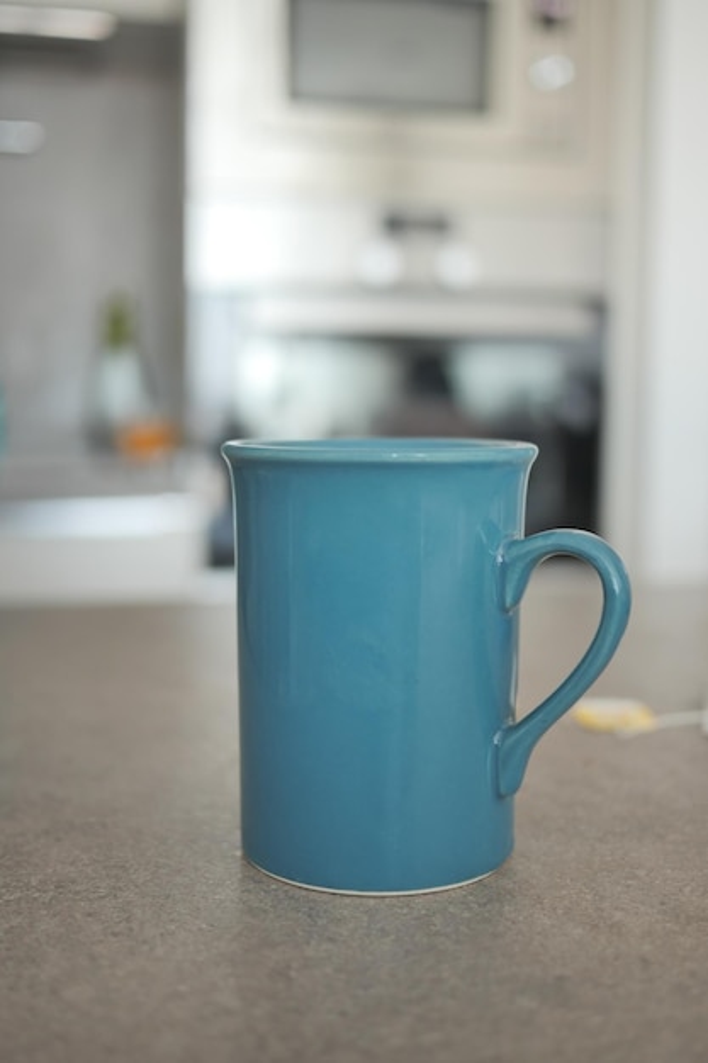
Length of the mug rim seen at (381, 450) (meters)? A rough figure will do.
About 0.09 meters, I think.
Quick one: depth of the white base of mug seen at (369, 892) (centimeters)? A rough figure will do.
It's about 50 centimeters away.
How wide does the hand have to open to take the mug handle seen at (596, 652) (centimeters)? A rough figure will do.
I'd put it at 3 centimeters.
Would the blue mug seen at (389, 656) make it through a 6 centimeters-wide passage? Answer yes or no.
no
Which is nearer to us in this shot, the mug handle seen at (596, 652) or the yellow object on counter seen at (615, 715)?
I'd say the mug handle.
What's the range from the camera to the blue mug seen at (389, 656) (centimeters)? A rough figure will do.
I'd say 50 centimeters.
